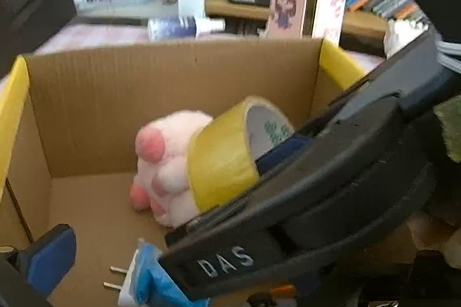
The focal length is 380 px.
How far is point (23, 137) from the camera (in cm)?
23.6
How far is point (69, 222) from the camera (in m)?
0.281
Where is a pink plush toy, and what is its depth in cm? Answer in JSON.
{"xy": [161, 143], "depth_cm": 23.5}
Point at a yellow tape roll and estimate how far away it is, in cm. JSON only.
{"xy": [221, 161], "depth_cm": 20.4}
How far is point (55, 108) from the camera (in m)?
0.278
